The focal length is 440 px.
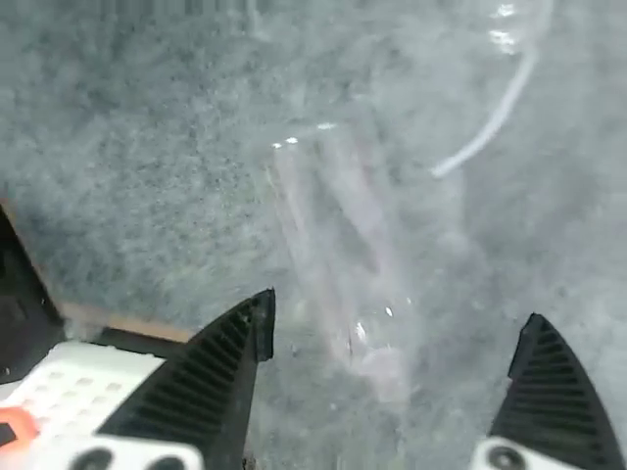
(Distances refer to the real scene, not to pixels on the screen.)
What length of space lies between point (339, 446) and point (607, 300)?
0.138 metres

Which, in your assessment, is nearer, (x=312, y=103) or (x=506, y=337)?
(x=312, y=103)

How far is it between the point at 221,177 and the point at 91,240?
5.8 cm

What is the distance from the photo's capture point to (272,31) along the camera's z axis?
0.513 ft

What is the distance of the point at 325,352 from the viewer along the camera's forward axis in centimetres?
19.3

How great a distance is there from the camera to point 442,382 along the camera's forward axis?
202mm

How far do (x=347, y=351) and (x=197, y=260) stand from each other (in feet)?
0.247

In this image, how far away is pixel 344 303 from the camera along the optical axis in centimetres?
18.7

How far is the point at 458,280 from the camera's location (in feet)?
0.614

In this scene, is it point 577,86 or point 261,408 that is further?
point 261,408

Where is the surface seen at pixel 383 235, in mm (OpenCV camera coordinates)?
(25, 0, 179)

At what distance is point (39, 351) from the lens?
7.28 inches

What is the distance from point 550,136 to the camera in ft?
0.566

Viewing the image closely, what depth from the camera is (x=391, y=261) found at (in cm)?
18.3

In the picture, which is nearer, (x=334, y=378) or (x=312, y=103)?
(x=312, y=103)

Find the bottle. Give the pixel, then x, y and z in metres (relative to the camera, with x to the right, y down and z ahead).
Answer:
(343, 235), at (0.008, 0.000, 0.178)

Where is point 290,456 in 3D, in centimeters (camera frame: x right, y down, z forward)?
(-1.5, 10.5, 21.0)

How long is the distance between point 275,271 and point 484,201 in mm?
89
